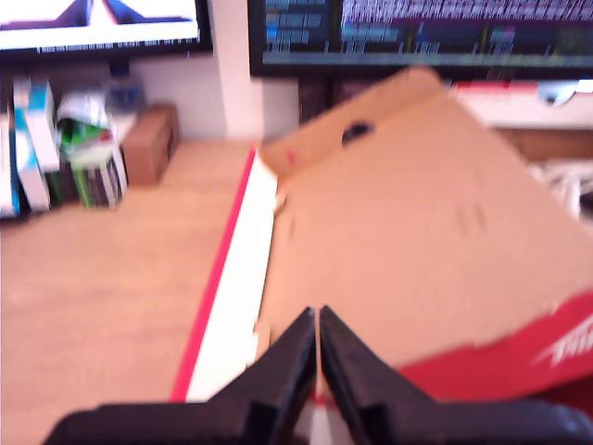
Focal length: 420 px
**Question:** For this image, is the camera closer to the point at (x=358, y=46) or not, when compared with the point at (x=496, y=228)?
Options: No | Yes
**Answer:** No

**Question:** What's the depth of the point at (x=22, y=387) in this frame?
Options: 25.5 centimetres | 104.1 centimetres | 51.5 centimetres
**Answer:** 25.5 centimetres

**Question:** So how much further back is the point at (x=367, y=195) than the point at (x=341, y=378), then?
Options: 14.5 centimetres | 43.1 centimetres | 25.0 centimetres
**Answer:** 25.0 centimetres

